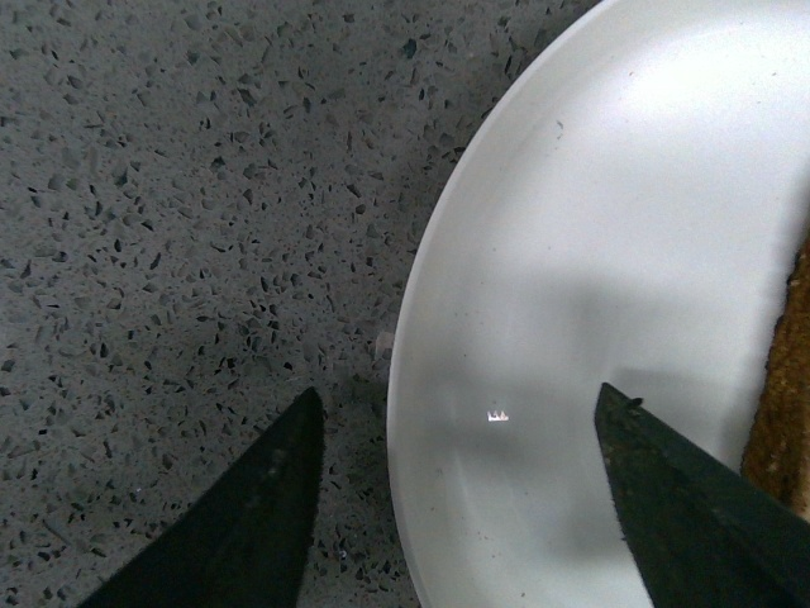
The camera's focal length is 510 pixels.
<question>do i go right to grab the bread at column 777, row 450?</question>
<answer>Yes.</answer>
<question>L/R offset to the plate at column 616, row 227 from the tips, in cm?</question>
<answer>For the plate at column 616, row 227: 3.5 centimetres right.</answer>
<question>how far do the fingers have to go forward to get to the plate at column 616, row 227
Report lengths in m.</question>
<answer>0.024 metres from the fingertips.</answer>
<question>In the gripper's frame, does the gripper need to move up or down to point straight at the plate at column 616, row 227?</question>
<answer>Shift up.</answer>
